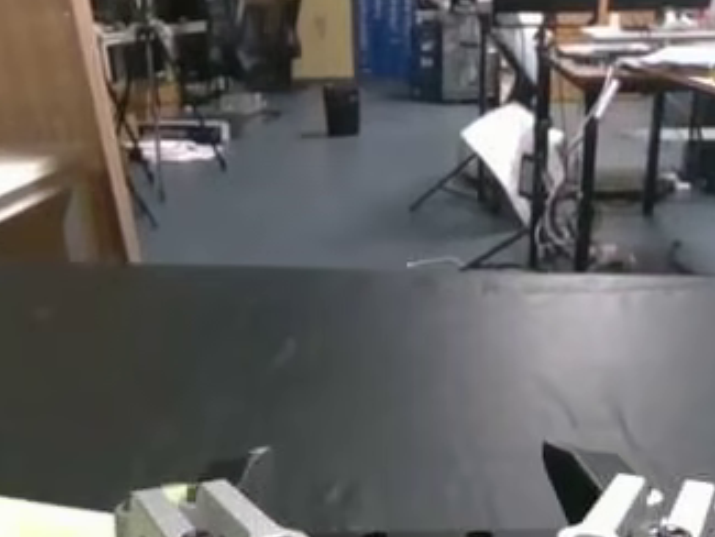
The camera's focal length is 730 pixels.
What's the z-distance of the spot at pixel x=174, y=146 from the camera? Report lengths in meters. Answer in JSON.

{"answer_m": 4.83}

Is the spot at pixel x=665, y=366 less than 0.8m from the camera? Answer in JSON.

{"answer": true}

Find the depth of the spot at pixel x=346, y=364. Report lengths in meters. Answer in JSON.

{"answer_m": 0.49}

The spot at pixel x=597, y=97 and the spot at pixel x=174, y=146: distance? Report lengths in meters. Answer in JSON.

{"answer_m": 3.32}

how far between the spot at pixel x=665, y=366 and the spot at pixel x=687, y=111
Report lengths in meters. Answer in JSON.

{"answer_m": 3.76}

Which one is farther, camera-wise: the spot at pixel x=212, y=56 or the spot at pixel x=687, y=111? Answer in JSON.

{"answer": "spot at pixel x=212, y=56"}

